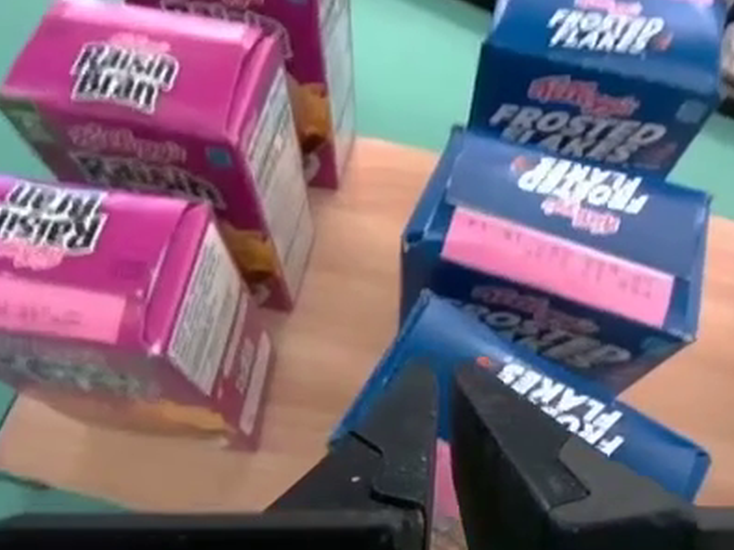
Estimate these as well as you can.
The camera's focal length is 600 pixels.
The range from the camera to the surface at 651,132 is 18.4 centimetres.
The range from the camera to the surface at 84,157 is 18.9 centimetres.
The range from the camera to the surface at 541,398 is 12.6 centimetres.
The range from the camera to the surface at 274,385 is 25.6 centimetres.
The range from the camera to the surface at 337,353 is 26.1 centimetres.
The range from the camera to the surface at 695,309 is 13.8 centimetres.
